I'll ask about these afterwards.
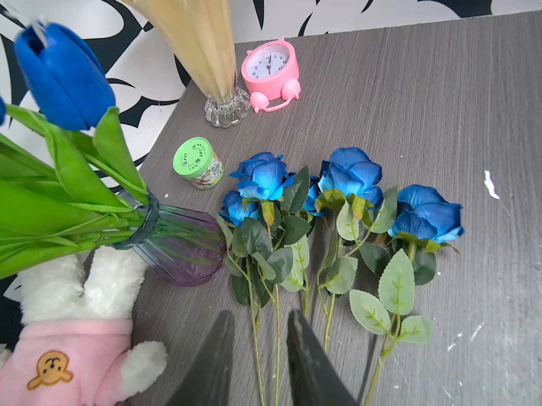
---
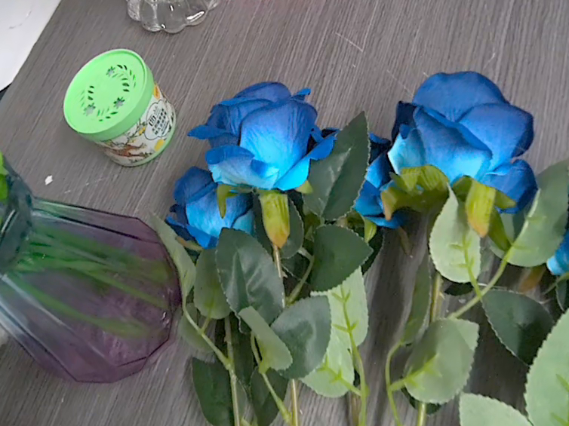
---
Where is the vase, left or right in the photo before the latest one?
left
